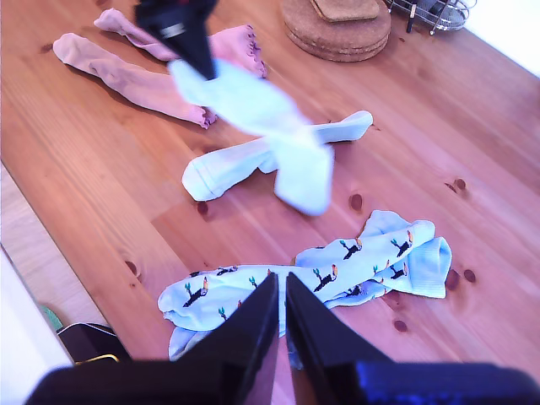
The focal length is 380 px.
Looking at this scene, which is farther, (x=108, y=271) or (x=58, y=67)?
(x=58, y=67)

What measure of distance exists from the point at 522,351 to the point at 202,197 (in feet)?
1.222

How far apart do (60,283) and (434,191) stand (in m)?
1.121

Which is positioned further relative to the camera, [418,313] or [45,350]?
[418,313]

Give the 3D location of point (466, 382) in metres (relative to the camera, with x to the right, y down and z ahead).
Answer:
(0.026, 0.025, 0.053)

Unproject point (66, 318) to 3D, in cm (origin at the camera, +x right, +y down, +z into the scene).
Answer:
(-61.1, 33.1, 111.8)

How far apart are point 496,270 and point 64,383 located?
1.584 feet

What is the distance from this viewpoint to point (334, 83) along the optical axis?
57.0cm

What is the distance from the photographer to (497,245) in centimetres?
46.0

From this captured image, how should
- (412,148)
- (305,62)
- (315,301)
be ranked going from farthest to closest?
(305,62) > (412,148) > (315,301)

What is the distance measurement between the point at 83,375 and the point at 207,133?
1.484 feet

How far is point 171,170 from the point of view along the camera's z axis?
0.453 meters

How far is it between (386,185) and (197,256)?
0.249 meters

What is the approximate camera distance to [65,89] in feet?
1.619

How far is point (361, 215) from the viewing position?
0.456 m

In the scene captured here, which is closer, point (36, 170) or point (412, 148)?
point (36, 170)

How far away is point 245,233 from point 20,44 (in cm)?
41.9

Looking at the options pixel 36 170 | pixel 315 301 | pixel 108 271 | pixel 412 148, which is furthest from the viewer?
pixel 412 148

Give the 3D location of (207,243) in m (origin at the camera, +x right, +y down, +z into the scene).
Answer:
(-0.074, 0.042, 0.410)

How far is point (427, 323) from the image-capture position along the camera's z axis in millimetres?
397

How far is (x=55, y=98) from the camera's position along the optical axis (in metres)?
0.485

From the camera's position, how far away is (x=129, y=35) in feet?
1.799

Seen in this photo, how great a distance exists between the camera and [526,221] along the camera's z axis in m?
0.484
